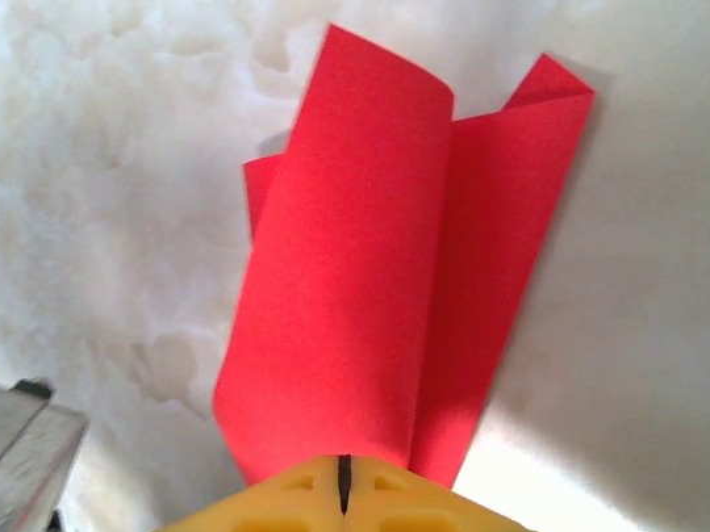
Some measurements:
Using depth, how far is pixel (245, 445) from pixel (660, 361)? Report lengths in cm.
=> 7.9
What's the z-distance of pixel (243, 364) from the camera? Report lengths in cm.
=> 10.1
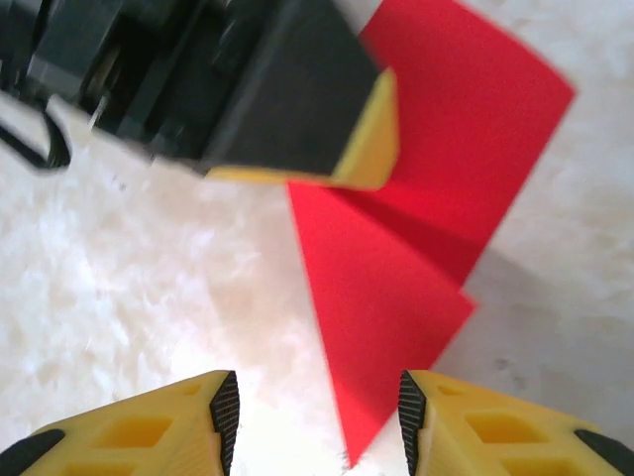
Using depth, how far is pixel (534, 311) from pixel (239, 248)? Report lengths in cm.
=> 14.3
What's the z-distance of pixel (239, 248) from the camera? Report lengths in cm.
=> 20.8
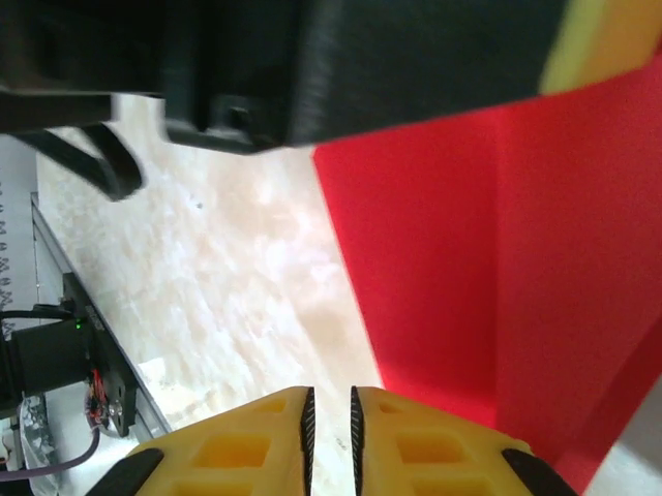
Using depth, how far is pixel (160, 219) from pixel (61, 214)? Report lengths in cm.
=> 28.2
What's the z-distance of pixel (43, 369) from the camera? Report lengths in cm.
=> 35.5
